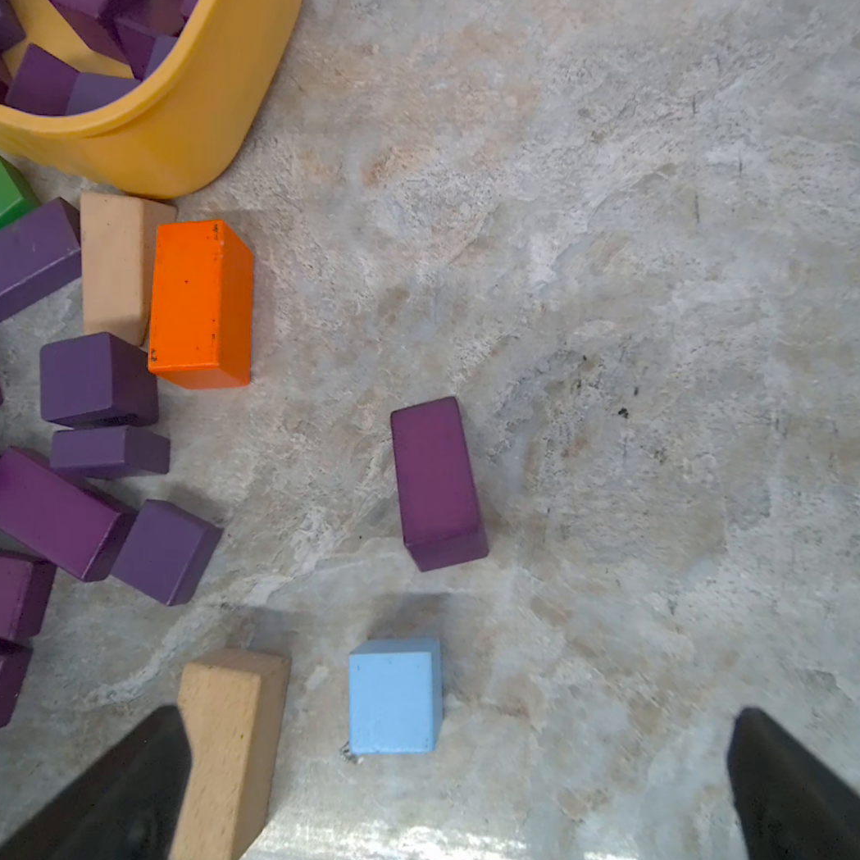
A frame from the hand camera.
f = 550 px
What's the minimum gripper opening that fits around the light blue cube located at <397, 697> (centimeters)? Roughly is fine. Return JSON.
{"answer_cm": 3}
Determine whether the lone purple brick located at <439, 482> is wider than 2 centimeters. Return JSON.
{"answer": true}
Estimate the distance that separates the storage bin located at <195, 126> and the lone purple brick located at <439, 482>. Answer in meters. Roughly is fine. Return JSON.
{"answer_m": 0.18}
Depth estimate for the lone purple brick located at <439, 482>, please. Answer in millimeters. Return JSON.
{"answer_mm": 232}
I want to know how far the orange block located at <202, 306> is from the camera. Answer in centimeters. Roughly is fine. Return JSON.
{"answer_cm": 24}
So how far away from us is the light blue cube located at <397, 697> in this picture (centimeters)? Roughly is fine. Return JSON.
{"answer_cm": 21}
